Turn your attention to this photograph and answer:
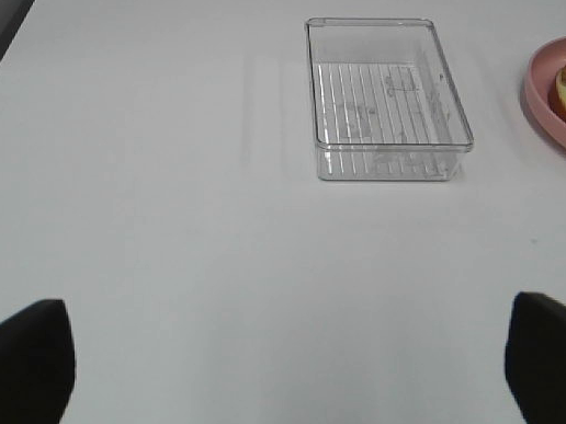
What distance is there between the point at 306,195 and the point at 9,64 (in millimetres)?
355

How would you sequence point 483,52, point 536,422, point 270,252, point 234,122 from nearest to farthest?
point 536,422, point 270,252, point 234,122, point 483,52

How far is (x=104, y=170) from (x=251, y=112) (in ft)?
0.50

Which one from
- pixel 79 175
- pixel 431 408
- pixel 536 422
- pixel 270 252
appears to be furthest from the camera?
pixel 79 175

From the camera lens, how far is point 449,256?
1.418ft

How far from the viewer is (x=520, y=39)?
24.66 inches

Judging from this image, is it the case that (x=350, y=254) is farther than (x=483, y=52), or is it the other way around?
(x=483, y=52)

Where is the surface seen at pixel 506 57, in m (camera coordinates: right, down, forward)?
(0.252, -0.175, 0.606)

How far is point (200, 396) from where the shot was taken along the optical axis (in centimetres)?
35.8

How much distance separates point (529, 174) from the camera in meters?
0.49

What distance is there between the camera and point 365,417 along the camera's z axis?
35.1 centimetres

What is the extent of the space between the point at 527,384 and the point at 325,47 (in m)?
0.51

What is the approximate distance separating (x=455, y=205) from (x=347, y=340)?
164 millimetres

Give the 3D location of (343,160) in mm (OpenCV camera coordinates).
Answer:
(52, -44, 461)

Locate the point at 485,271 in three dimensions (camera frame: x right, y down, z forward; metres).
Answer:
(0.158, 0.046, 0.425)

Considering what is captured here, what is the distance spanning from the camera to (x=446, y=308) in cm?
40.3

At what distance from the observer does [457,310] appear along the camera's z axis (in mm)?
402

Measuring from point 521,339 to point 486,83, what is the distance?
51.6 centimetres

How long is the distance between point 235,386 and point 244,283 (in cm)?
7.8

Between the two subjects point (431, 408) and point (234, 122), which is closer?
point (431, 408)

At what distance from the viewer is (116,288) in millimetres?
407

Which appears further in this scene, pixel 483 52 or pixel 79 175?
pixel 483 52

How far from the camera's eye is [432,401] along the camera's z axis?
35.9 centimetres
